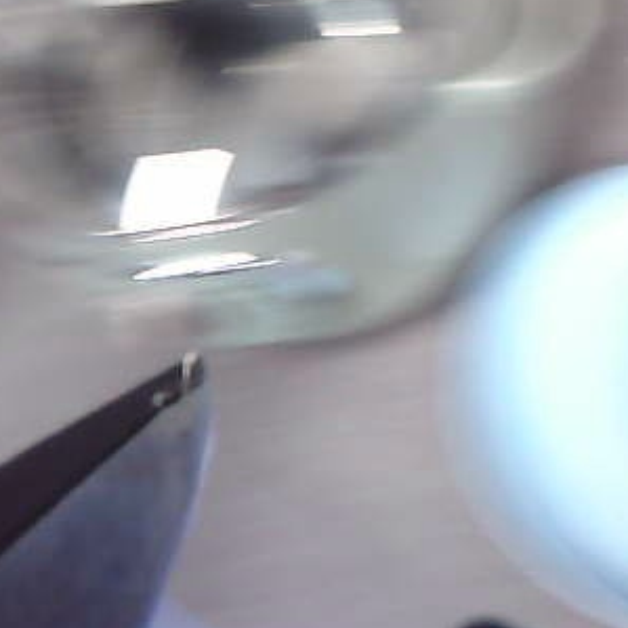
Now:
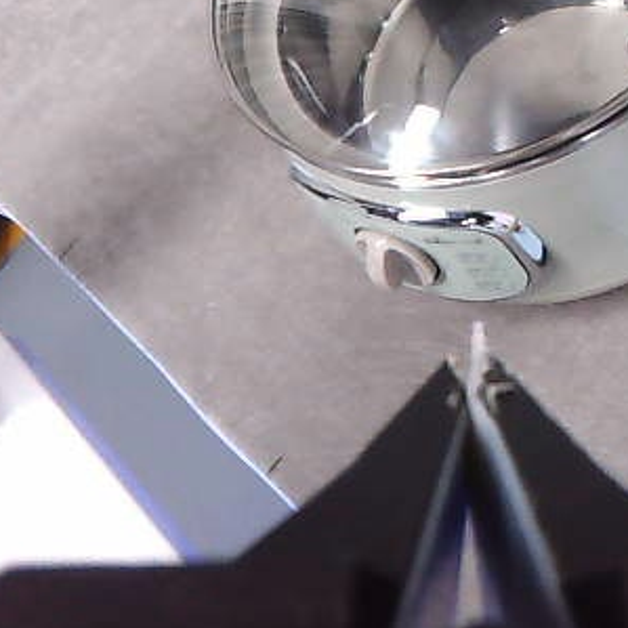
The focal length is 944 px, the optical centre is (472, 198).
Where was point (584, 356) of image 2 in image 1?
[392, 383]
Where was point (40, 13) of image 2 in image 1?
out of view
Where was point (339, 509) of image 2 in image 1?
on the gripper
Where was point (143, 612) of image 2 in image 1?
on the gripper
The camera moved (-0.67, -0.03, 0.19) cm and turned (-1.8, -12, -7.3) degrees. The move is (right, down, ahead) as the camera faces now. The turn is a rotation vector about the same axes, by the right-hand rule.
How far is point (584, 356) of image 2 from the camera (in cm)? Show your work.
In image 1: (392, 383)
Lens distortion: small
Corrected for the turn = (392, 383) rotated by (1.8, 12, 7.3) degrees = (569, 354)
Parallax in x = 569 - 584 = -15 px
Pixels from centre = 569 - 472 = 97 px
Depth = (focal length × move right - pixels from centre × move ahead) / parallax = (944 × (-0.67) - 97 × 0.19) / (-15) = (-632.48 - 18.43) / (-15) = -650.91 / (-15) = 43.4 cm
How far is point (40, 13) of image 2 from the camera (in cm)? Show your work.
In image 1: out of view, so can't triangulate
Depth by eye ≈ 70.8 cm
